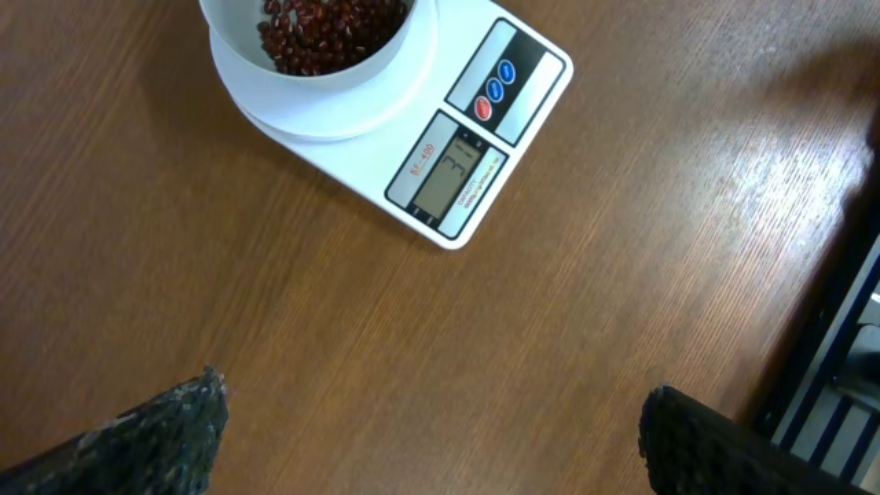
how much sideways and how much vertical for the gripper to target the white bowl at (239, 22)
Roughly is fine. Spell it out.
twelve centimetres to the left, then eight centimetres up
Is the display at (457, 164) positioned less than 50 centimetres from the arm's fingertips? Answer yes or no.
yes
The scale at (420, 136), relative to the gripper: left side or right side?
left
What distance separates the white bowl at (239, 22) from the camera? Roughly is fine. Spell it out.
twenty-six centimetres
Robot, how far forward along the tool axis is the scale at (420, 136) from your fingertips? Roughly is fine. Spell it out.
twenty-two centimetres
